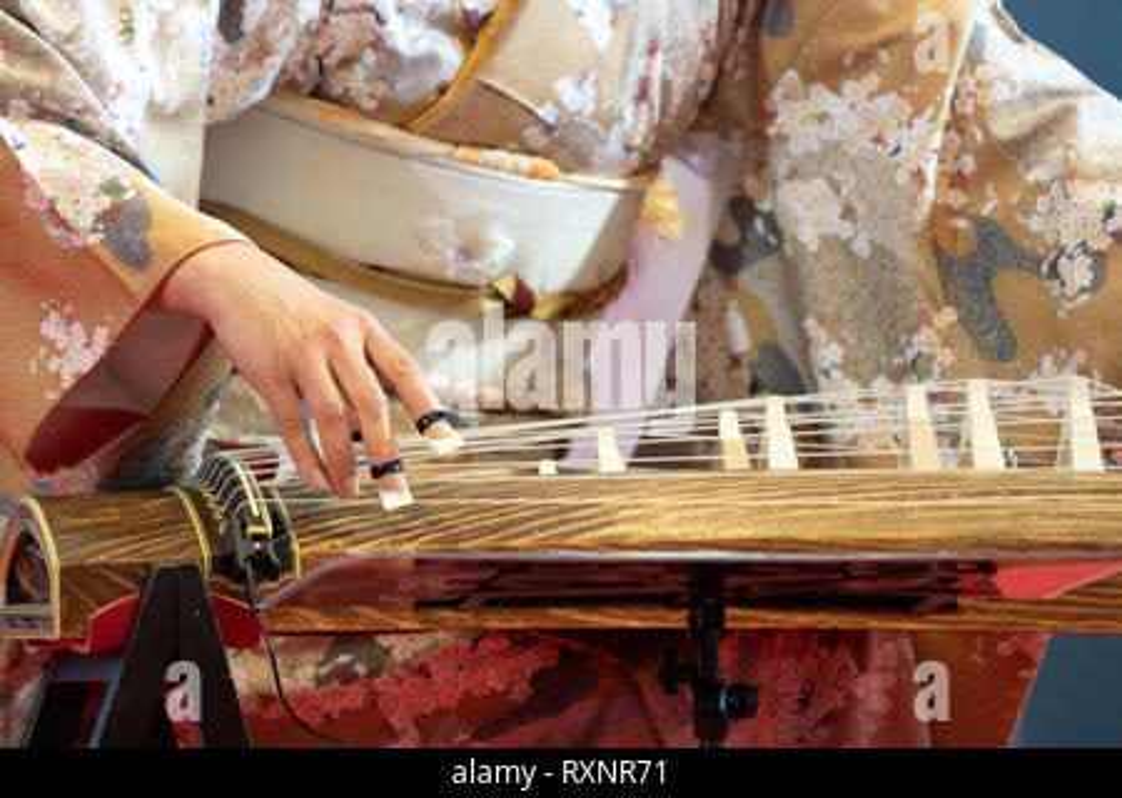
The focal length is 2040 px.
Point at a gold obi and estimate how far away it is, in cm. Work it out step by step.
Location: (417, 220)
Edge pixels: (208, 165), (622, 275)
Apparent span = sqrt((622 - 208)**2 + (275 - 165)**2) = 428 px
Physical span ~ 33.0 cm
Distance = focal length * physical span / apparent span = 2040 * 33.0 / 428 = 157.3 cm
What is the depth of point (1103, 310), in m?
1.548
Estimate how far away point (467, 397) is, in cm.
162.8
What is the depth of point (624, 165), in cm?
167.2
